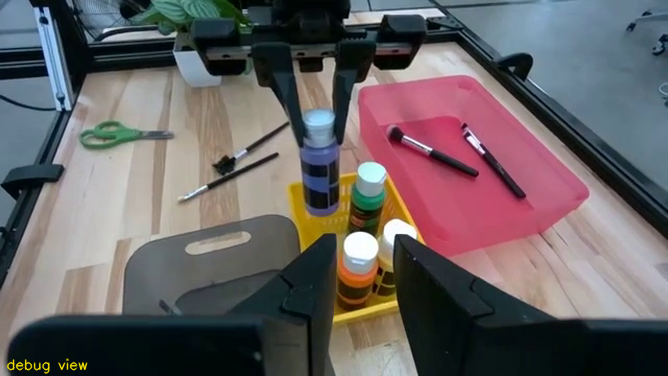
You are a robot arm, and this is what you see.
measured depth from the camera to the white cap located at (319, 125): 0.27 meters
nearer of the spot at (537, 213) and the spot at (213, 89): the spot at (537, 213)
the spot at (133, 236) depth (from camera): 0.38 meters
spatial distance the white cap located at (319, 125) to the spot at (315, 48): 0.07 meters
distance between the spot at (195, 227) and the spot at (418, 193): 0.25 meters
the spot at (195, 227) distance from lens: 0.39 meters
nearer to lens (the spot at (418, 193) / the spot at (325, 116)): the spot at (325, 116)
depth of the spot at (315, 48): 0.28 meters
